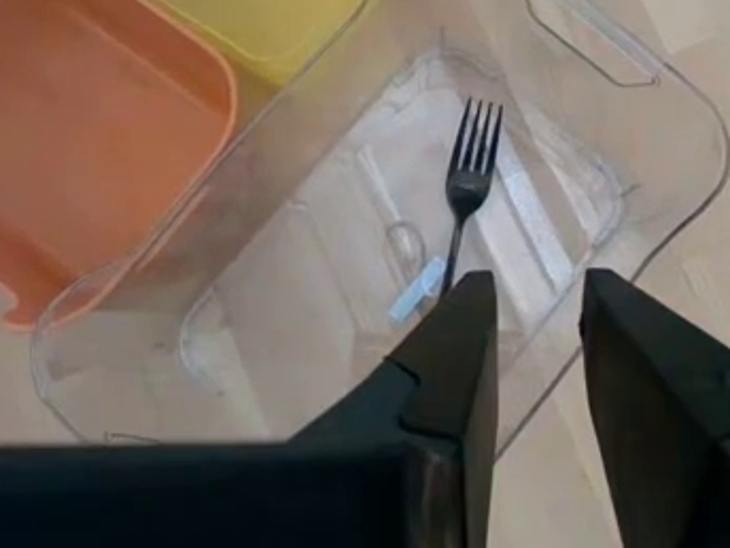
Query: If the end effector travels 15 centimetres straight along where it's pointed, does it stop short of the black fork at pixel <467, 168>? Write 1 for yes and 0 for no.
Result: 1
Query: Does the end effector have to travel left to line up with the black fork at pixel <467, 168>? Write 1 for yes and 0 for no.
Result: 1
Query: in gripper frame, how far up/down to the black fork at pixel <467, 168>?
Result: 5.8 centimetres down
